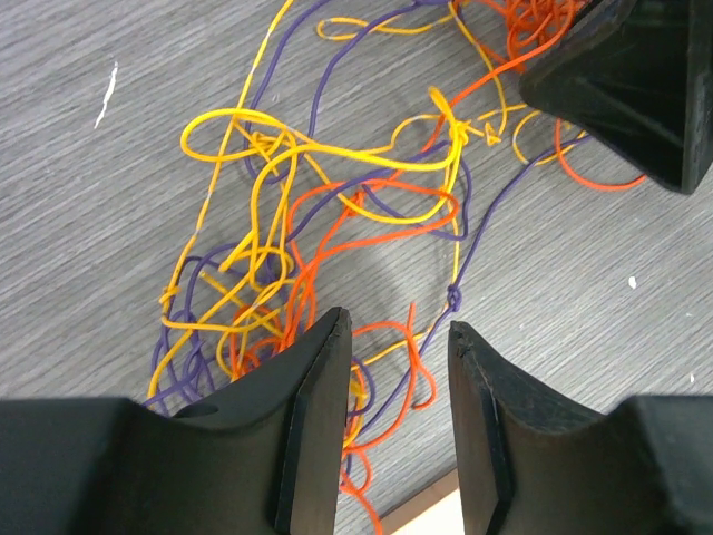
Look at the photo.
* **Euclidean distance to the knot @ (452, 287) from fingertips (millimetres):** 69
